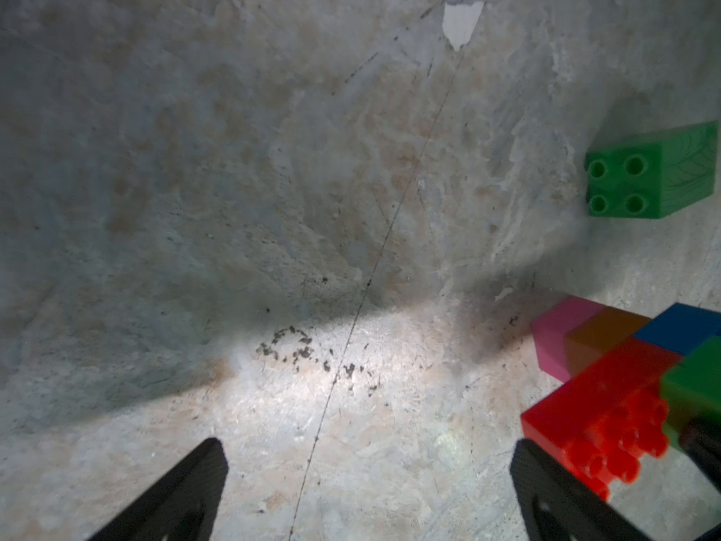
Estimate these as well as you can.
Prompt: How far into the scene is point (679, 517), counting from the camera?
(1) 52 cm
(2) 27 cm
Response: 2

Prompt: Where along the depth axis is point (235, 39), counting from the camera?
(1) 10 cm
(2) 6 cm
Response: 1

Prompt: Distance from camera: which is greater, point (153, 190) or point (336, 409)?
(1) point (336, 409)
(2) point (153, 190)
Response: 1

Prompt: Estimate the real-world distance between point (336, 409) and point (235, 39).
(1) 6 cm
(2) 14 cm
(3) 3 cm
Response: 2

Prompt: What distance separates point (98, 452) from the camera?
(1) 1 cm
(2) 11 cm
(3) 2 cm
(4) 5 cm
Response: 2

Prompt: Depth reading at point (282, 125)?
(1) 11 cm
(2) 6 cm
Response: 1

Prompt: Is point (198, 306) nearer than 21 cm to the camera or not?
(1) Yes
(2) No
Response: 1

